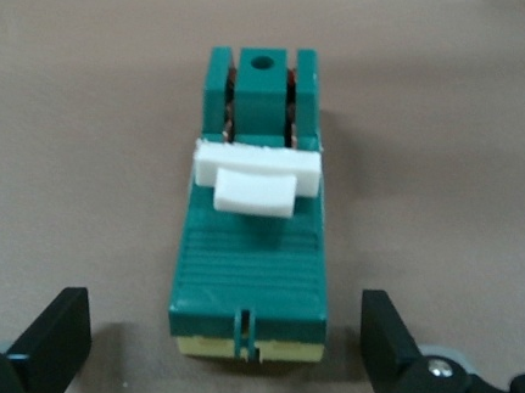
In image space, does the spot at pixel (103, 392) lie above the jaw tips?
No.
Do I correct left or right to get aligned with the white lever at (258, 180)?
Right, as far as I can tell.
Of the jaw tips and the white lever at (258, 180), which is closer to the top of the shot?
The white lever at (258, 180) is nearer the top of the shot than the jaw tips.
